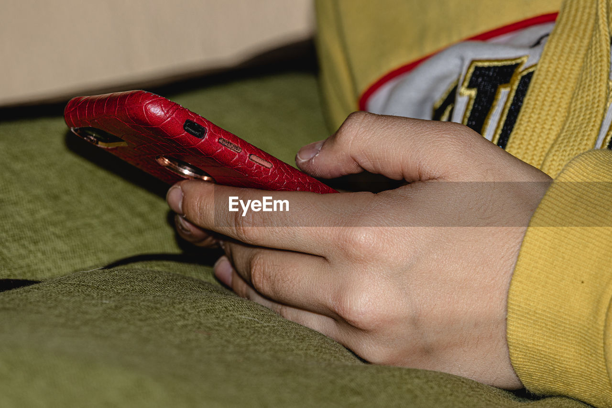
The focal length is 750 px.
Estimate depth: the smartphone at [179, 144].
Approx. 0.322 m
